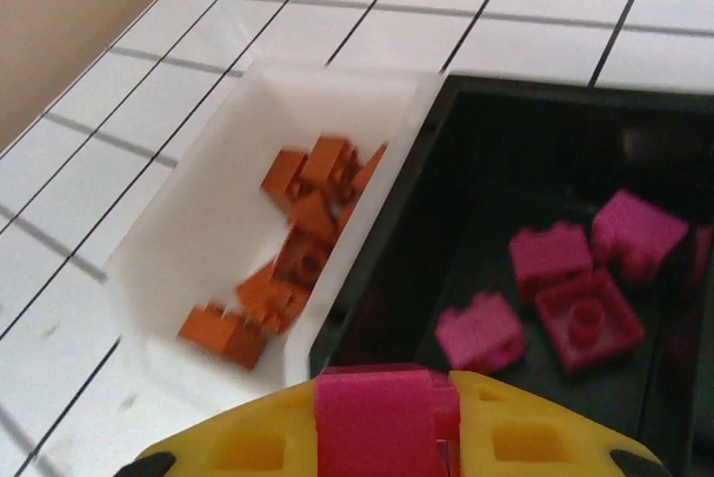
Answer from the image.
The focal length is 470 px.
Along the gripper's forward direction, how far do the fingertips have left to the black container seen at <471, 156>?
Approx. 6.0 inches
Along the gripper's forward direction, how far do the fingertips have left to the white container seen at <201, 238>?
Approx. 6.4 inches
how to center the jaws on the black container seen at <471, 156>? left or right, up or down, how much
Right 1.7 inches and up 0.1 inches
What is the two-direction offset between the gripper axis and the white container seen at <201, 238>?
Left 4.0 inches and down 1.9 inches
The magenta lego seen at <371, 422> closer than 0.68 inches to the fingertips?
No
